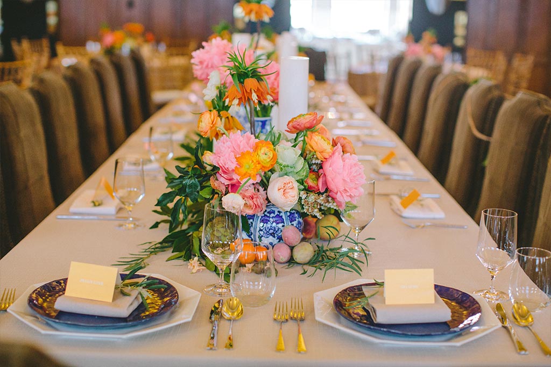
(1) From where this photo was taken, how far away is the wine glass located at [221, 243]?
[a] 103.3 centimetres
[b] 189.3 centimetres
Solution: b
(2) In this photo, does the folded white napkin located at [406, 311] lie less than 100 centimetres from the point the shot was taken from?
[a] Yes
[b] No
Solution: b
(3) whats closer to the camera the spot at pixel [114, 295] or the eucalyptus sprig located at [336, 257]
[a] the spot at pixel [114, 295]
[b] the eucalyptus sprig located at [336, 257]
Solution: a
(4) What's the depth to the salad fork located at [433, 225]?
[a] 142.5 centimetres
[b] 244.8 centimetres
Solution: b
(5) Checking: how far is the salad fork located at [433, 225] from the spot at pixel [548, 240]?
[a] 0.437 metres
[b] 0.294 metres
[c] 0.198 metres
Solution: b
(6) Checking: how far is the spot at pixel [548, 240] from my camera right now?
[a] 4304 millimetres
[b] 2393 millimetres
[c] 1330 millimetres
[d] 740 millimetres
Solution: b
